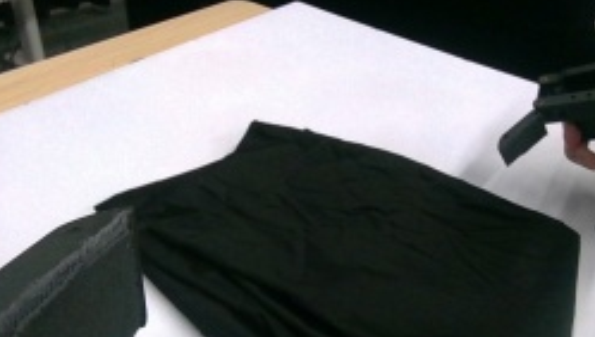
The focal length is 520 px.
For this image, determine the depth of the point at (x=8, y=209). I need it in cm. 34.5 cm
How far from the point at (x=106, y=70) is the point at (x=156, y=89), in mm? 89 mm
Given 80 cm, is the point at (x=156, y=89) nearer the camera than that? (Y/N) Y
